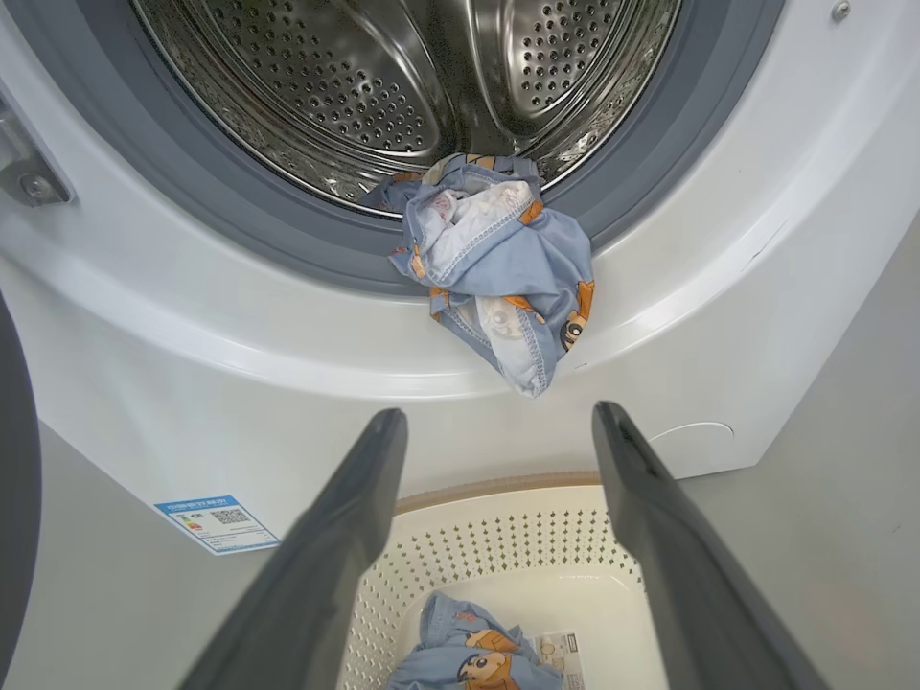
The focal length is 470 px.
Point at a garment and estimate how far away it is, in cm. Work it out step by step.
Pixel: (494, 250)
Edges: (430, 312), (562, 213)
Apparent size = sqrt((562 - 430)^2 + (312 - 213)^2) = 165 px
Actual size ≈ 9.5 cm
Depth = focal length * actual size / apparent size = 470 * 9.5 / 165 = 27.1 cm
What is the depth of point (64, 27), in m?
0.163
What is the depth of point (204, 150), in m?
0.226
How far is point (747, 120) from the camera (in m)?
0.241
